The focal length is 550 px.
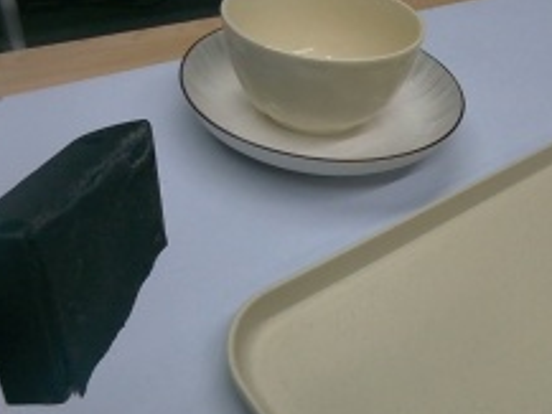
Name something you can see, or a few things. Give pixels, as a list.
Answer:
- bowl (319, 52)

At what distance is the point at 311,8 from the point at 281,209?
15.5 cm

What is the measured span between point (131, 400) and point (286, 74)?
17.0 centimetres

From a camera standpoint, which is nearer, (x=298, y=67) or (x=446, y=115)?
(x=298, y=67)

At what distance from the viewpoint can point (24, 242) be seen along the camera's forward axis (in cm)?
6.6

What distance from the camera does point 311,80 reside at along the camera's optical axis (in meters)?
0.287

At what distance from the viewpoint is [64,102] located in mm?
366

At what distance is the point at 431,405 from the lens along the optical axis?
0.213 metres

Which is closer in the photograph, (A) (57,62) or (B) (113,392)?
(B) (113,392)

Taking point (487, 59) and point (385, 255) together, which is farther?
point (487, 59)

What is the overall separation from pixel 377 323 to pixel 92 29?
191.7 centimetres

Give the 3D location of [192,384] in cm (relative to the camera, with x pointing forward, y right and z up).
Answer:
(22.0, -3.1, -6.8)

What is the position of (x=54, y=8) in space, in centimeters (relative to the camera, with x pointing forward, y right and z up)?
(202.6, -78.3, 71.1)

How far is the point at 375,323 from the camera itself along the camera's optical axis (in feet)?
0.793

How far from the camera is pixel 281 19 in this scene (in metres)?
0.367

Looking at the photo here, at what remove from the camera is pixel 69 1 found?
2.056m

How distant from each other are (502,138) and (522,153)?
0.064 feet

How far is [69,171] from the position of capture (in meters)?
0.081
